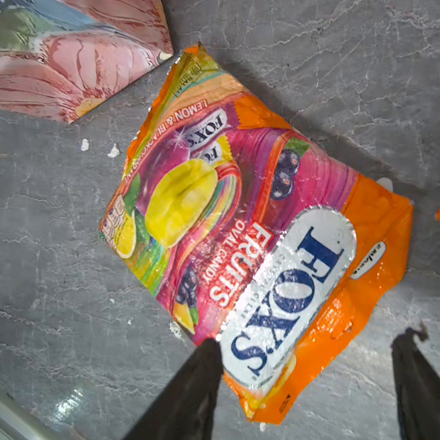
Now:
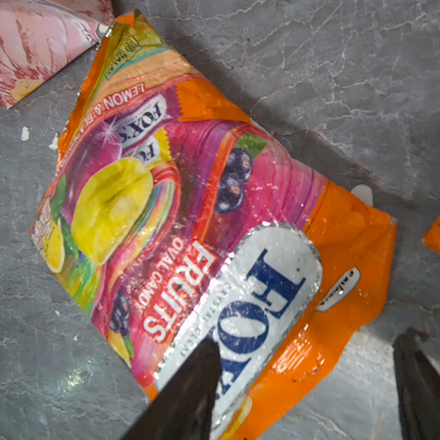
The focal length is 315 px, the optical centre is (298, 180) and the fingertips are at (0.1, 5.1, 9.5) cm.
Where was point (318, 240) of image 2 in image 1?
[353, 218]
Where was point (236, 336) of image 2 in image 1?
[288, 298]
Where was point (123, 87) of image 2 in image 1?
[189, 103]
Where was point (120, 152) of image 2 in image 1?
[188, 155]
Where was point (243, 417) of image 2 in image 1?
[289, 373]
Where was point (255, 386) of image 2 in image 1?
[300, 344]
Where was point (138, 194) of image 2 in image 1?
[205, 187]
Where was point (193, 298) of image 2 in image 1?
[252, 269]
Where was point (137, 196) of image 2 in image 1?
[204, 189]
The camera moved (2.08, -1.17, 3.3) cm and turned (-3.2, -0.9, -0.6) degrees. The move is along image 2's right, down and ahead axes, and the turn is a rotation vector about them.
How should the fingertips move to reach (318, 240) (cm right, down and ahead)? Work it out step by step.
In image 1: (353, 218)
Lens distortion: small
Without the rotation = (353, 218) rotated by (3.2, 0.9, 0.6) degrees = (358, 201)
Parallax in x = 358 - 318 = 40 px
Pixels from centre = 358 - 298 = 60 px
Depth = (focal length * move right - pixels from centre * move ahead) / parallax = (315 * 2.08 - 60 * 3.3) / 40 = (655.2 - 198) / 40 = 457.2 / 40 = 11.4 cm
Right of the camera ≈ 0.7 cm
Down from the camera ≈ 2.0 cm
Offset = (right, down, depth) - fingertips = (0.7, 2.0, 11.4) - (0.1, 5.1, 9.5) = (0.6, -3.1, 1.9) cm
Between the fingers? no
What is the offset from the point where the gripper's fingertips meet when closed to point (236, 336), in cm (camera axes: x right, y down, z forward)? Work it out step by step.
In image 1: (288, 298)
Lens distortion: small
Without the rotation = (288, 298) rotated by (3.2, 0.9, 0.6) degrees = (292, 278)
Parallax in y = 278 - 336 = -58 px
Pixels from centre = 278 - 180 = 98 px
Depth = (focal length * move down - pixels from centre * move ahead) / parallax = (315 * (-1.17) - 98 * 3.3) / (-58) = (-368.55 - 323.4) / (-58) = -691.95 / (-58) = 11.9 cm
Right of the camera ≈ -2.4 cm
Down from the camera ≈ 5.5 cm
Offset = (right, down, depth) - fingertips = (-2.4, 5.5, 11.9) - (0.1, 5.1, 9.5) = (-2.5, 0.4, 2.4) cm
Between the fingers? no
